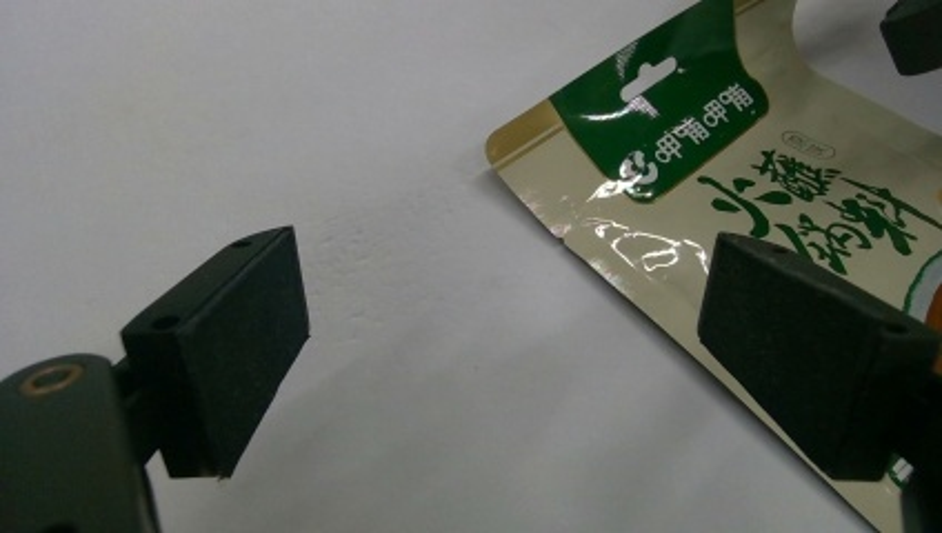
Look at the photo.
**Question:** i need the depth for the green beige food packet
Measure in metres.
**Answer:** 0.166 m from the camera.

